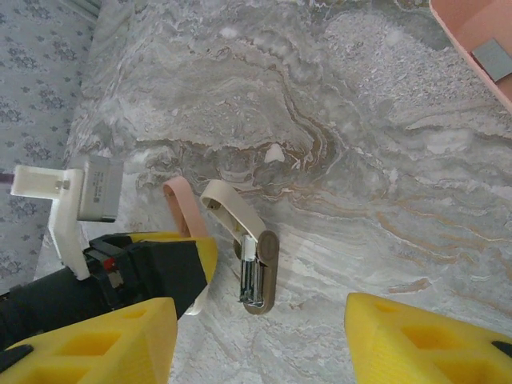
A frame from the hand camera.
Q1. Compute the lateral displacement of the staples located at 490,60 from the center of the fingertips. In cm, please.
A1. 13.8 centimeters to the right, roughly.

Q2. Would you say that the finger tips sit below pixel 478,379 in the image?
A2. No.

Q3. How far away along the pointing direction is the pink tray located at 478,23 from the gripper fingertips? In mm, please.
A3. Looks like 149 millimeters.

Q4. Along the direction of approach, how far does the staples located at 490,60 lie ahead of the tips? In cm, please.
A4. About 12.9 centimeters along the axis.

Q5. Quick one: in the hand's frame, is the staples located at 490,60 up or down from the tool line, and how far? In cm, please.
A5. You'd move 6.4 centimeters up.

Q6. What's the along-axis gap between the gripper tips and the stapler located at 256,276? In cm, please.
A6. Something like 12.0 centimeters.

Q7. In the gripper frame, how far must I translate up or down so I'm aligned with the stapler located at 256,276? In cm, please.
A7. You'd move 8.8 centimeters down.

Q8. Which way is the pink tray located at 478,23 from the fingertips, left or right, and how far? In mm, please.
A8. 138 millimeters to the right or so.

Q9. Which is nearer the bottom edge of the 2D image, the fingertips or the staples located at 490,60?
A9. The fingertips are closer to the bottom edge than the staples located at 490,60.

